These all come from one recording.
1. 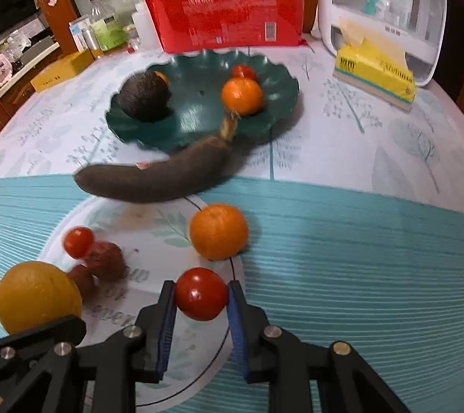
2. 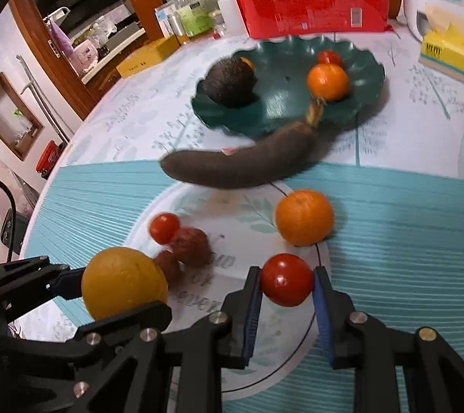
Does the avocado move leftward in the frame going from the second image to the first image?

yes

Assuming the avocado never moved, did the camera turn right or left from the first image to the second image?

left

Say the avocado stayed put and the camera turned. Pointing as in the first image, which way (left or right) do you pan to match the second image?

left

